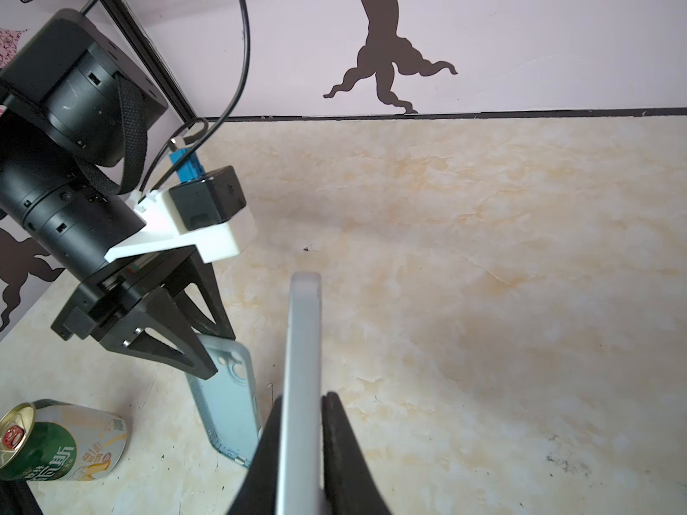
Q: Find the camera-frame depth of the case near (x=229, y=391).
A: Maybe 254 mm.
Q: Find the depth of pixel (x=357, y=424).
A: Maybe 295 mm.
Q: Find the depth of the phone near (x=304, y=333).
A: Maybe 69 mm.
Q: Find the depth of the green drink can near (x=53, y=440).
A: Maybe 256 mm.
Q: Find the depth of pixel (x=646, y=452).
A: Maybe 250 mm.
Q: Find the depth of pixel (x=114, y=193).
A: Maybe 188 mm.
